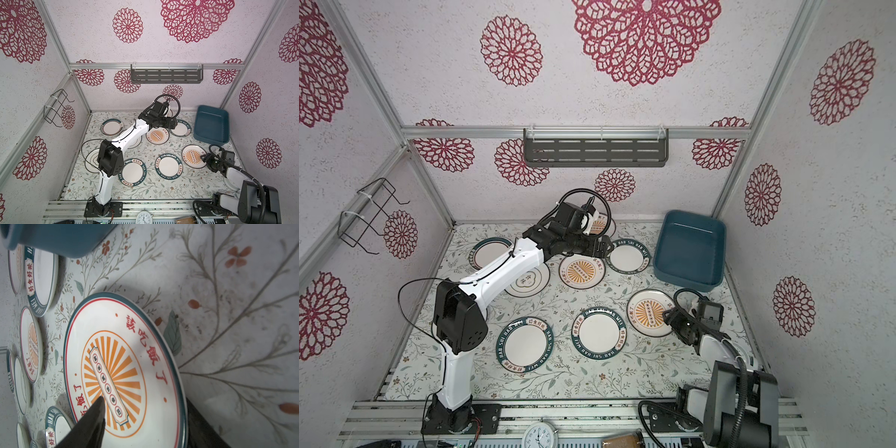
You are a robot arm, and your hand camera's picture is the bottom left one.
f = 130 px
1. From where the camera is, is the spot at pixel column 177, row 291 the more distant one compared to the sunburst plate seen at column 123, row 359?
no
2. From where the camera is, is the spot at pixel column 100, row 271 the more distant one compared to the spot at pixel column 160, row 320?
yes
3. From where the camera is, is the spot at pixel column 260, row 254 the more distant one compared to the spot at pixel column 101, row 254?
no
4. From where the camera is, is the spot at pixel column 96, row 241 the more distant one compared to the spot at pixel column 237, row 336?
yes
